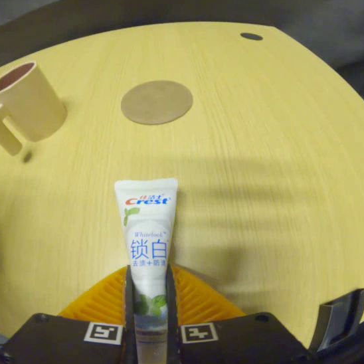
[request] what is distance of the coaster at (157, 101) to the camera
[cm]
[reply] about 24.8 centimeters
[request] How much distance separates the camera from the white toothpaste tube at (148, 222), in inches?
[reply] about 5.6 inches
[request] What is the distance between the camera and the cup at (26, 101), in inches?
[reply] about 6.8 inches
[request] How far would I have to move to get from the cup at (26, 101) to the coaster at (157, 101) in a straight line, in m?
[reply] about 0.160 meters
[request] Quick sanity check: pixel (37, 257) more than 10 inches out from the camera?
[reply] no
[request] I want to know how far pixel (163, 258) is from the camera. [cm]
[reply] about 13.2 centimeters
